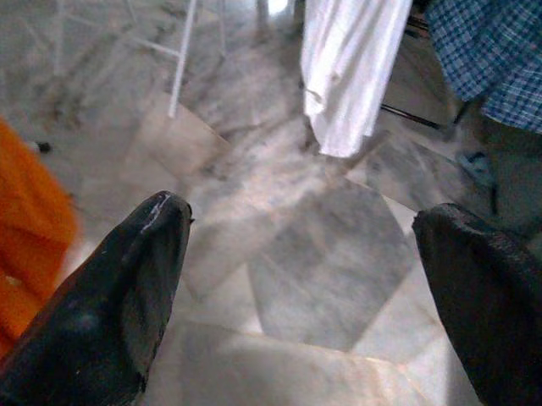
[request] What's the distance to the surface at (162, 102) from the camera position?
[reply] 1.068m
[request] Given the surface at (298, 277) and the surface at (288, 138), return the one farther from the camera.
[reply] the surface at (288, 138)
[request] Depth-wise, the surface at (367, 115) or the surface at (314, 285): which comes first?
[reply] the surface at (367, 115)
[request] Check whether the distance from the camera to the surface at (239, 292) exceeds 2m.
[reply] no
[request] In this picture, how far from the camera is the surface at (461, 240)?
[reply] 0.077m
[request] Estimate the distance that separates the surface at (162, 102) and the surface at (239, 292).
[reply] 0.649m
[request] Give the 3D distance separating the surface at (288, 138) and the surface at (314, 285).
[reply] 0.471m
